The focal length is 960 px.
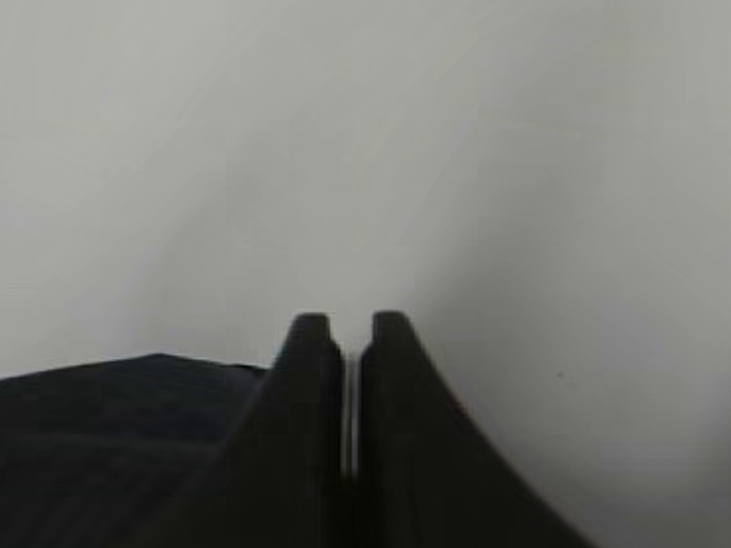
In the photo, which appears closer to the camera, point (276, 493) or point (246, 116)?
point (276, 493)

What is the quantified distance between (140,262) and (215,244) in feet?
0.096

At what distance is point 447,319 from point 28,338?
152 mm

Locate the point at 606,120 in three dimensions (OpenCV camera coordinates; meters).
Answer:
(0.069, -0.044, 0.275)

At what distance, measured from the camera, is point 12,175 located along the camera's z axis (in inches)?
14.15

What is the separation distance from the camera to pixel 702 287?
0.254 metres

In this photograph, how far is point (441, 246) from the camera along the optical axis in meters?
0.286

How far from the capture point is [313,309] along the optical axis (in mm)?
298

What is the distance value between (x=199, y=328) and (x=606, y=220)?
0.433ft

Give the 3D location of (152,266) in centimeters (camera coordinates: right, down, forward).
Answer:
(-7.2, -0.3, 32.6)

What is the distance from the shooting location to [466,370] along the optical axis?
27.4 centimetres

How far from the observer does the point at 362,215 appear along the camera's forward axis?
0.299m

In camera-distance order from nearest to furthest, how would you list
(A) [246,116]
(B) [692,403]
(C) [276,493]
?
(C) [276,493], (B) [692,403], (A) [246,116]

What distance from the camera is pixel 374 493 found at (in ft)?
0.305

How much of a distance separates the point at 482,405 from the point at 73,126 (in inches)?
7.35

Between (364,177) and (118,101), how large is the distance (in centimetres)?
10.6

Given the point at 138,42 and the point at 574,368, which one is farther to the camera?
the point at 138,42

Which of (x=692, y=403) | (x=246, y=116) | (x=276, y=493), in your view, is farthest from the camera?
(x=246, y=116)

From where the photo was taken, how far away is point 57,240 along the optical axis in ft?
1.129

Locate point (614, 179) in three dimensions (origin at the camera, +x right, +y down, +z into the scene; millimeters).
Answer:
(70, -26, 270)

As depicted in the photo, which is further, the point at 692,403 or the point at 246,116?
the point at 246,116

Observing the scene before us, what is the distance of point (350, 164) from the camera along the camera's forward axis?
0.305 metres
